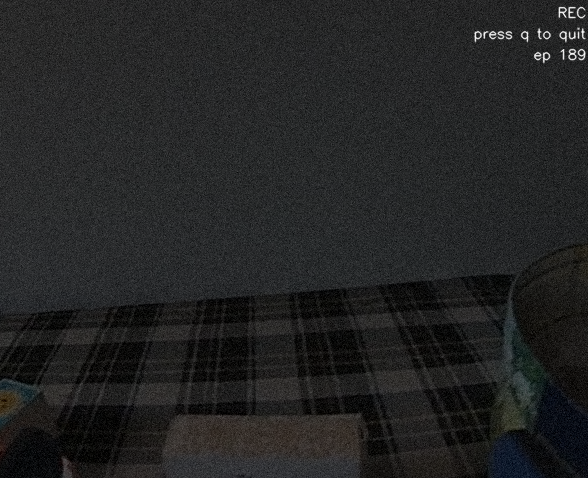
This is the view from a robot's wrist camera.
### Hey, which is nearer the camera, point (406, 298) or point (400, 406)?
Point (400, 406)

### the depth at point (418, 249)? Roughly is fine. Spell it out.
Forty centimetres

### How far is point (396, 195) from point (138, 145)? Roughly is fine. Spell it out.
Nineteen centimetres

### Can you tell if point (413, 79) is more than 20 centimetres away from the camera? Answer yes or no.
Yes

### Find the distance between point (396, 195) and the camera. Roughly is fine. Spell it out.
Thirty-eight centimetres

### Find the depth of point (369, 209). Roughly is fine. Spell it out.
Thirty-nine centimetres

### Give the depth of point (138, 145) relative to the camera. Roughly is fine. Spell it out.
Thirty-six centimetres

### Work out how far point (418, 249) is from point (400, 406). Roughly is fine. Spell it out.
Sixteen centimetres

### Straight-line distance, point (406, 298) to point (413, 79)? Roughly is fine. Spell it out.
Sixteen centimetres

